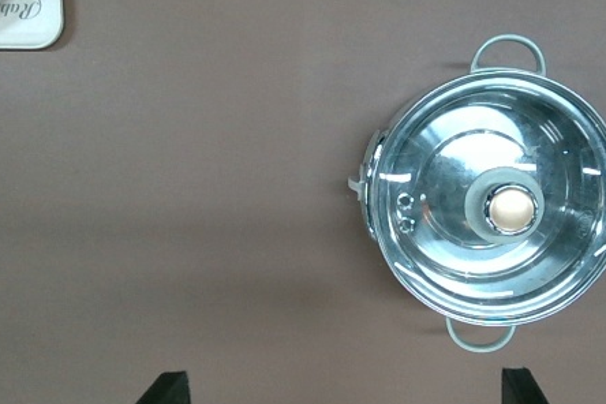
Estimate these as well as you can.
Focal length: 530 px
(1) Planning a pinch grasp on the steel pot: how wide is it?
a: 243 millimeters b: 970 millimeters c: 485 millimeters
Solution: a
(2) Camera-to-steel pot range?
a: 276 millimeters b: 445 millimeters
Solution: b
